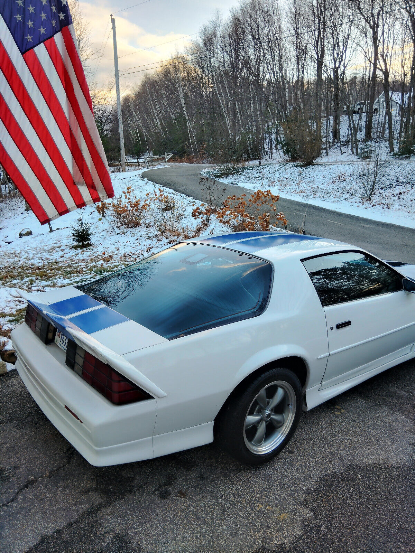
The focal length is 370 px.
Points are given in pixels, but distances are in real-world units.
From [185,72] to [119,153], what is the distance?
1920 cm

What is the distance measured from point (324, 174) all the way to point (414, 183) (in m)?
5.16

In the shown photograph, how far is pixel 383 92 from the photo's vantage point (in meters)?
27.8

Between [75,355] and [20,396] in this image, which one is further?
[20,396]

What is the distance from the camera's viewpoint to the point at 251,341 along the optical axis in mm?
2170

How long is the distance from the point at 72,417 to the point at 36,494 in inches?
21.7

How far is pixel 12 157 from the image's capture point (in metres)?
3.75

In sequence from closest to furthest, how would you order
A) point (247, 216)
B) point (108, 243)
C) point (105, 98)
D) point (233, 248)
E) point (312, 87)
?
1. point (233, 248)
2. point (247, 216)
3. point (108, 243)
4. point (105, 98)
5. point (312, 87)

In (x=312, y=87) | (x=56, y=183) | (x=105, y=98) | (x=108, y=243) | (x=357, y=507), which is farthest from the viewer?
(x=312, y=87)

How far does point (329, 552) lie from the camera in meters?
1.80

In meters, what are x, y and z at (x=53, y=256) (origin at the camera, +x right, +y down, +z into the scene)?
(-3.49, -0.44, 8.40)

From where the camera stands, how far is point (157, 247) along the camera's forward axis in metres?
8.44

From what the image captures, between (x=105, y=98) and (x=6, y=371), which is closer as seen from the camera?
(x=6, y=371)

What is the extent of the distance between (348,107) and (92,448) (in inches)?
1134

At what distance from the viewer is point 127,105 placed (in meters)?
67.8

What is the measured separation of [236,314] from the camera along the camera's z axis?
2.25m

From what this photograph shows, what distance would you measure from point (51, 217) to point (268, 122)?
103 ft

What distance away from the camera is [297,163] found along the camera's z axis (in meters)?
22.7

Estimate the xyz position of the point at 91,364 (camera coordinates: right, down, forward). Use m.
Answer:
(-0.61, 0.47, 1.97)

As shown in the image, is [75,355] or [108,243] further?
[108,243]

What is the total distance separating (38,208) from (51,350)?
7.33ft

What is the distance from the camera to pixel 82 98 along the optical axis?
4.13 m

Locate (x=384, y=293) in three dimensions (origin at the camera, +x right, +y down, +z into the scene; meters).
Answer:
(1.47, 0.14, 3.08)
